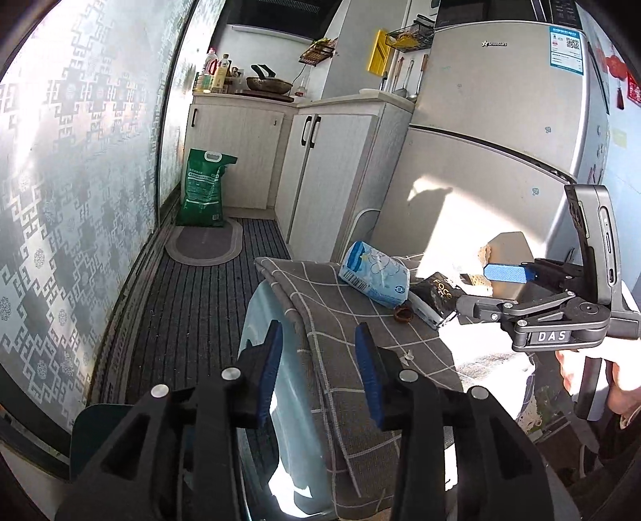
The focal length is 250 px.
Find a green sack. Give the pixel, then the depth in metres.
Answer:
(202, 188), 1.151 metres

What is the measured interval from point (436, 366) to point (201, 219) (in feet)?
4.243

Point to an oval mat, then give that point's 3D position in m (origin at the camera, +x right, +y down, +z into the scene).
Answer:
(204, 242), at (-0.550, -0.109, 1.101)

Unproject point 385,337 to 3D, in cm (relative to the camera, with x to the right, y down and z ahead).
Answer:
(6.1, 6.6, 21.1)

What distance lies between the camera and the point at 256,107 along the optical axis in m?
1.099

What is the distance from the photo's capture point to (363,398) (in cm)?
13.4

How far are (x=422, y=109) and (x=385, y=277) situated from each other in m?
0.436

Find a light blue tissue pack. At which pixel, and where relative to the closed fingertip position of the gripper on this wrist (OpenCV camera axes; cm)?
(374,276), offset (5.9, -2.3, 12.0)

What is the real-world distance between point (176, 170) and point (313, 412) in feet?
5.106

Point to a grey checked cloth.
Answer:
[349, 344]

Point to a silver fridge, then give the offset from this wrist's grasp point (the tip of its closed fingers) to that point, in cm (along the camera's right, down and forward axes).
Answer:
[500, 140], offset (29.0, -23.2, 14.1)

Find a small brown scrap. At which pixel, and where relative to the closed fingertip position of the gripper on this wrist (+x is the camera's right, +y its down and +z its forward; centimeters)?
[404,314], offset (8.9, 1.7, 11.1)

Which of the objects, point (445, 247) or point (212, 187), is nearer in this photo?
point (445, 247)

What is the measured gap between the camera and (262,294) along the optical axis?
25.6 cm

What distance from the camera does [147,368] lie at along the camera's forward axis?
1.644ft

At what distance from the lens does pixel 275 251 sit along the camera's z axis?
1.198 metres

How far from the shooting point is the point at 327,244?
732 mm

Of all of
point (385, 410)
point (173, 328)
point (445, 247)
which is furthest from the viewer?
point (173, 328)

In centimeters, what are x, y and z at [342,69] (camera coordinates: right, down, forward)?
(14.2, -113.8, 109.1)

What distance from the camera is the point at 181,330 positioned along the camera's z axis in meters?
0.651

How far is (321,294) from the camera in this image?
0.224m

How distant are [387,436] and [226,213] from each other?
1.468 metres

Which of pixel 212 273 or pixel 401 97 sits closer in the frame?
pixel 401 97
